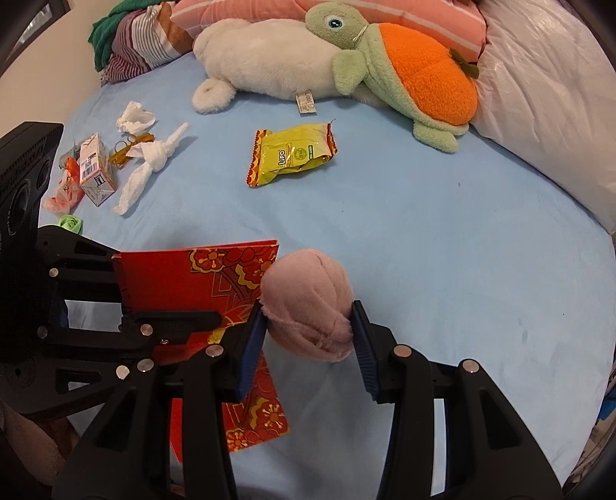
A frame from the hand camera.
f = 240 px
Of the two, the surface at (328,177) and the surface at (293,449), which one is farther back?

the surface at (328,177)

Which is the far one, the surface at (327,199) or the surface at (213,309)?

the surface at (327,199)

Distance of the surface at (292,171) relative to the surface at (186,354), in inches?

6.7 inches

